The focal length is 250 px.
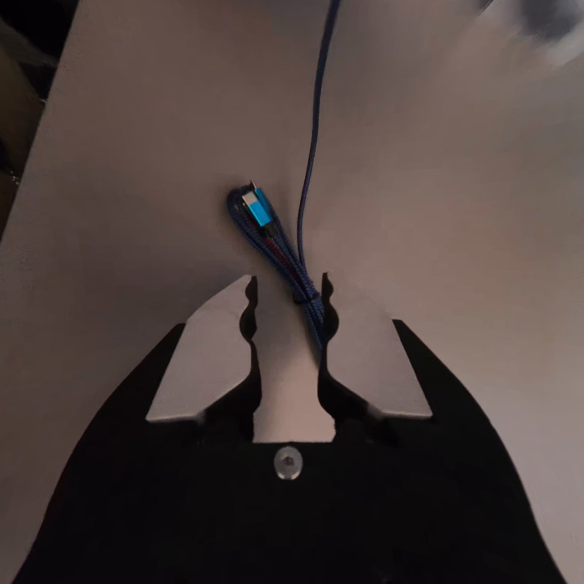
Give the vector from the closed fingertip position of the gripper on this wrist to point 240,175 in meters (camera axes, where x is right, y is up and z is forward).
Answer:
(-0.036, 0.076, 0.031)

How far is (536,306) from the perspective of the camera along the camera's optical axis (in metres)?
0.242

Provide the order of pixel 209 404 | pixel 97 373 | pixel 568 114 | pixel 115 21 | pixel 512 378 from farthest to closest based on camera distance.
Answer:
pixel 568 114 > pixel 512 378 > pixel 115 21 > pixel 97 373 > pixel 209 404

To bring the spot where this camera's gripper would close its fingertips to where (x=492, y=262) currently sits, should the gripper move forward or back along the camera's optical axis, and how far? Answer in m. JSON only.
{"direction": "forward", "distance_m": 0.088}

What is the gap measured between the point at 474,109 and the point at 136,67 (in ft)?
0.994

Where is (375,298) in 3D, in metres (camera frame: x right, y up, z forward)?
(0.066, -0.005, 0.195)

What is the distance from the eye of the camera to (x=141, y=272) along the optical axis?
152 millimetres

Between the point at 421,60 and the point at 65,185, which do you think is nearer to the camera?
the point at 65,185

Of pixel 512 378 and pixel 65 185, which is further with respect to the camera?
pixel 512 378

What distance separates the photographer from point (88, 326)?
0.142m

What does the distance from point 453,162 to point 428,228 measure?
0.077 m

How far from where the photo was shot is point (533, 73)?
28.2 cm

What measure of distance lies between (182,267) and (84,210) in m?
0.064

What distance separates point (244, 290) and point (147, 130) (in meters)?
0.138

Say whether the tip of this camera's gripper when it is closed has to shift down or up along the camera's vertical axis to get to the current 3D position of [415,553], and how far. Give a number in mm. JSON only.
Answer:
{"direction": "down", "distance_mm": 49}

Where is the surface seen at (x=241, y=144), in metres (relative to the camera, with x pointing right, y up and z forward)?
(-0.037, 0.108, 0.179)

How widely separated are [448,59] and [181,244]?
1.044 ft

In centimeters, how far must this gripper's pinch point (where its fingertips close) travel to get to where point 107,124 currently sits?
15.3

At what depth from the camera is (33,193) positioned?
0.464 ft

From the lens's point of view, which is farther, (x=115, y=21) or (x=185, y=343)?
(x=115, y=21)

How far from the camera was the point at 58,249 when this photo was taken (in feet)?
0.466

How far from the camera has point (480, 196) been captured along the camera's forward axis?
0.781ft

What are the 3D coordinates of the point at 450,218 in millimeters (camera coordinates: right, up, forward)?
(145, 68, 225)

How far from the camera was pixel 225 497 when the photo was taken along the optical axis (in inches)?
1.79

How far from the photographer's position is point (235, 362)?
77 millimetres

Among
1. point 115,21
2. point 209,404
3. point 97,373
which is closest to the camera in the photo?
point 209,404

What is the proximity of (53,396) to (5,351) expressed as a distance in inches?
1.34
